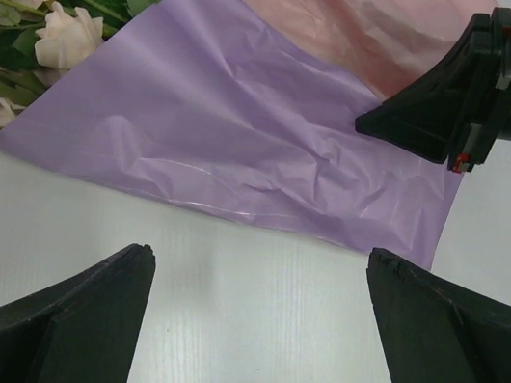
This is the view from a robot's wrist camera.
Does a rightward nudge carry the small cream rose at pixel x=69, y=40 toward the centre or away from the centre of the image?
toward the centre
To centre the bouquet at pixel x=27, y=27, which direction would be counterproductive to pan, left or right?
right
